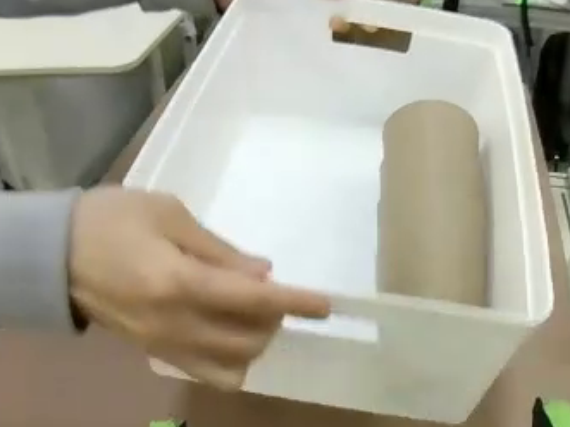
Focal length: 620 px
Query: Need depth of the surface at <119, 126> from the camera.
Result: roughly 2.674 meters
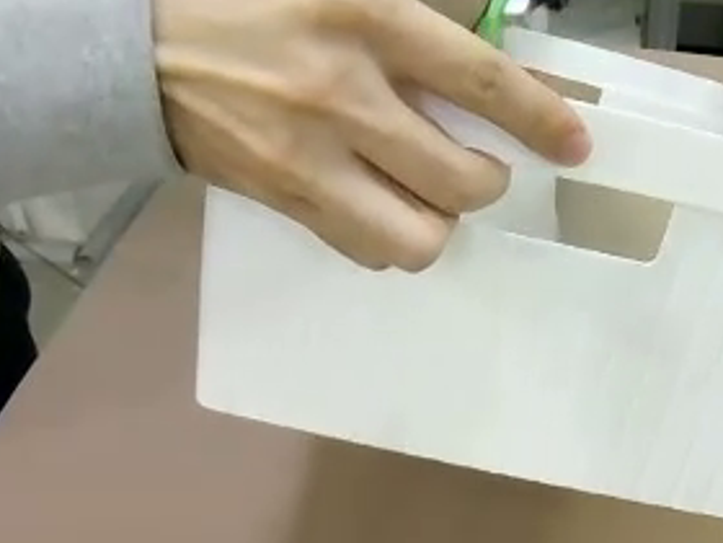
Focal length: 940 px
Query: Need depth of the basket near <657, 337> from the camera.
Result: roughly 0.324 meters
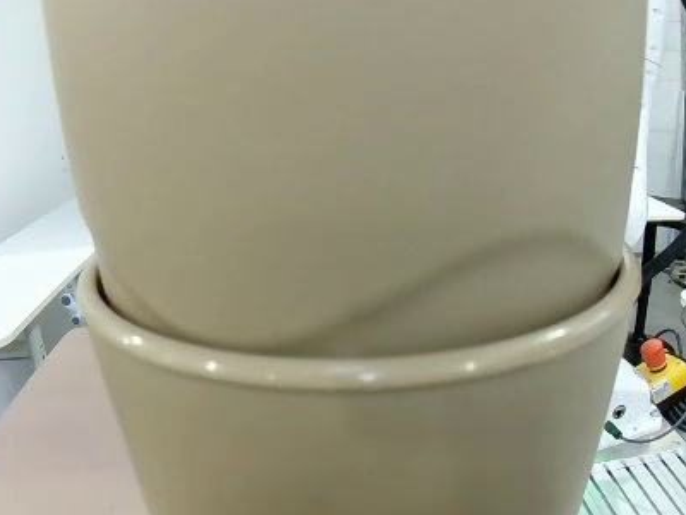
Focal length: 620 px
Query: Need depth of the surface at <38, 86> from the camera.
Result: roughly 2.870 meters
